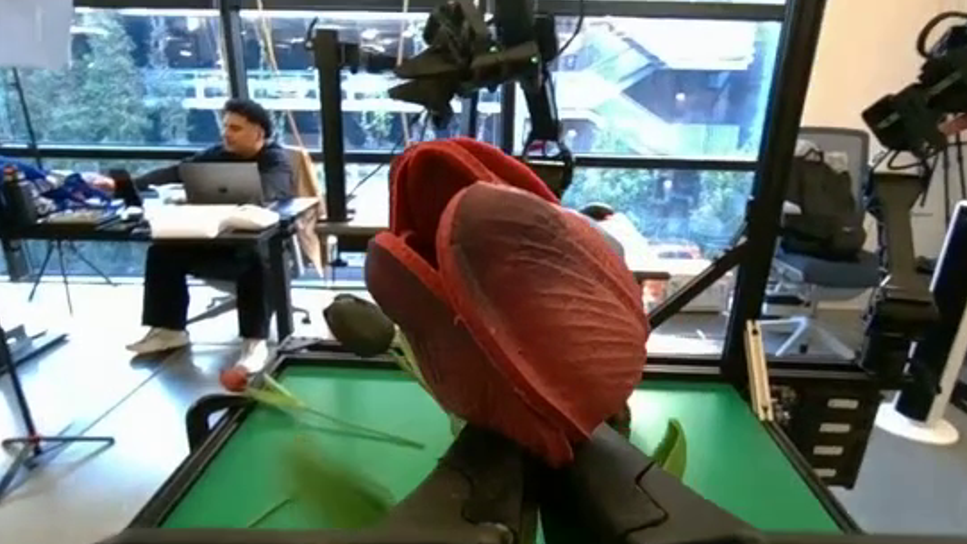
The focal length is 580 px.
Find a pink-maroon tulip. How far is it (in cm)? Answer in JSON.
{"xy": [512, 292], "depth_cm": 8.5}
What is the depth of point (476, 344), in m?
0.084
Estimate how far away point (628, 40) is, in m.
3.299
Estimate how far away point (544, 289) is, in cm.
8.6
